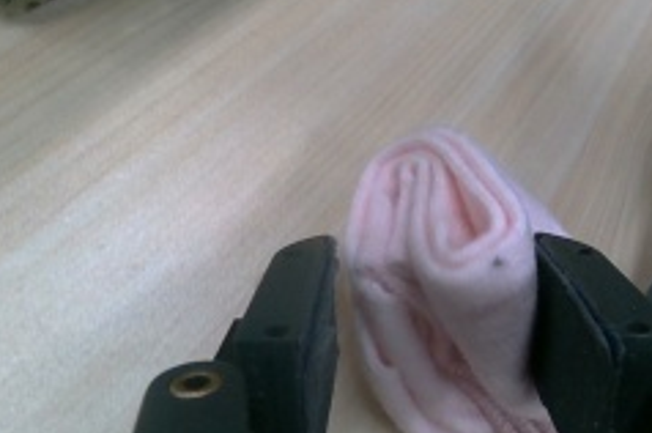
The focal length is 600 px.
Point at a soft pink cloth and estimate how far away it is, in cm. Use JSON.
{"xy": [445, 223], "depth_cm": 9.0}
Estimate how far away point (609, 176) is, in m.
0.178
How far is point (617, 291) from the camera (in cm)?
7.8
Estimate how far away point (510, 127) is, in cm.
17.0
